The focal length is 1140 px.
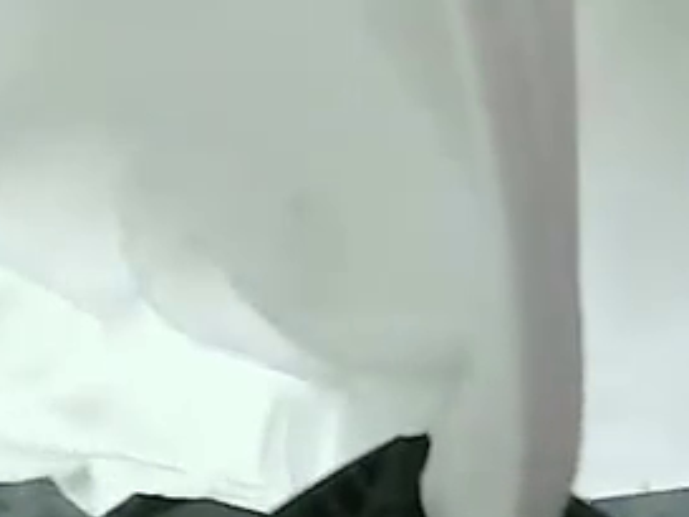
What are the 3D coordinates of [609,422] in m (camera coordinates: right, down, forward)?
(0.051, 0.032, 0.217)

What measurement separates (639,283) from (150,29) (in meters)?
0.094

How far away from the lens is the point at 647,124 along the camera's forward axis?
0.189m

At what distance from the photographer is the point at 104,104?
20.2 cm

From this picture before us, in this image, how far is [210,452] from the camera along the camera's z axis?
0.215 meters

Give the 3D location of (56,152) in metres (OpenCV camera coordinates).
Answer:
(-0.048, -0.018, 0.204)

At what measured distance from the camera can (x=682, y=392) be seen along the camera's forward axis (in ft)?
0.693

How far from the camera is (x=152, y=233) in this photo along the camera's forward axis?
0.661 ft

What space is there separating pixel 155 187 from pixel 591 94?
0.076m

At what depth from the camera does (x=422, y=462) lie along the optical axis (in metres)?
0.127

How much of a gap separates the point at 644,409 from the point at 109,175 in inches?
4.22

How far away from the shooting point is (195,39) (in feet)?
0.649

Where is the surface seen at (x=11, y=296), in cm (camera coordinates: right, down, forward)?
(-5.8, 0.7, 21.2)

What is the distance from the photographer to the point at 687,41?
0.184 m

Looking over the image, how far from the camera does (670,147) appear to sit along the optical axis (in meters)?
0.189
